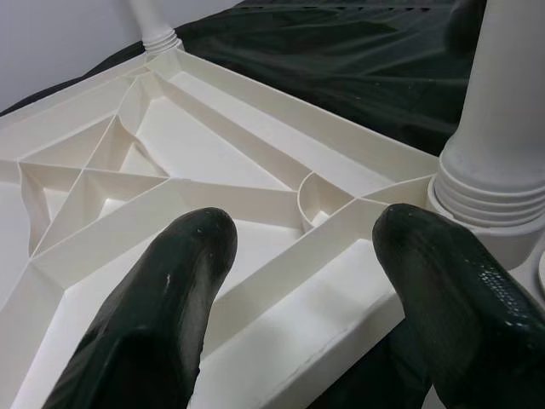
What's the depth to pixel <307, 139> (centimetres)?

Approx. 27.7 cm

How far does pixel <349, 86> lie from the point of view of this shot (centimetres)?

Approx. 34.6 cm

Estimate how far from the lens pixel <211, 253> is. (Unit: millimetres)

Approx. 83 mm

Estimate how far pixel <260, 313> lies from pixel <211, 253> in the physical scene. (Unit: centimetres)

Approx. 9.0 cm

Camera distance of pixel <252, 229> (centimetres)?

Approx. 21.1 cm

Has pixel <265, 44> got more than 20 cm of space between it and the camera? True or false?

True

